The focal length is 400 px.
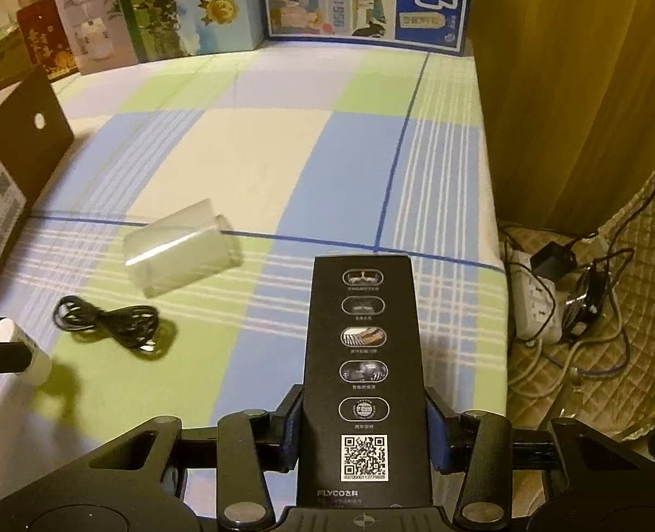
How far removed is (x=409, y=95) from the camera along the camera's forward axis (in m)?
0.408

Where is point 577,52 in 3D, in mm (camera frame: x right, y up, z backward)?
(386, 354, -491)

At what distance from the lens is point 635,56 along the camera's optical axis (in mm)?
455

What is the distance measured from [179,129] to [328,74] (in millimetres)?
184

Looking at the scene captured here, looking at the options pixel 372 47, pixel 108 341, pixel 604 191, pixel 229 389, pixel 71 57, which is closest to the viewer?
pixel 229 389

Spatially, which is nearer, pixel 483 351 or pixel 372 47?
pixel 483 351

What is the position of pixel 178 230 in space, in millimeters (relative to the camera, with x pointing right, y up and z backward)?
(-106, 26, -274)

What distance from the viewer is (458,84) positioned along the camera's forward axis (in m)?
0.422

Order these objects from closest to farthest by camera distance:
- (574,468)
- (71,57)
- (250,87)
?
(574,468)
(250,87)
(71,57)

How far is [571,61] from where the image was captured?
506 mm

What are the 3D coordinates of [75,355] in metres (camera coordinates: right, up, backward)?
(-0.182, -0.059, -0.245)

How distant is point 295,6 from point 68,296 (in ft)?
1.502

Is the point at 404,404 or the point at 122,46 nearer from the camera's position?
the point at 404,404

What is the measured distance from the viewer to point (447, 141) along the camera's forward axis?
35.3cm

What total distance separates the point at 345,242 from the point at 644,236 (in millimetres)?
599

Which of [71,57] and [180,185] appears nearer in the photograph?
[180,185]

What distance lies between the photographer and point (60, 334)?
0.840 feet

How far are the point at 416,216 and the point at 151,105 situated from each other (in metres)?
0.361

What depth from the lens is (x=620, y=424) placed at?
1.532 ft

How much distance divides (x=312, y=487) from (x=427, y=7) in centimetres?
52.7

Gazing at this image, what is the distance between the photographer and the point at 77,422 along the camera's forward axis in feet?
0.701

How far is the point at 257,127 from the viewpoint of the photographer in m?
0.385
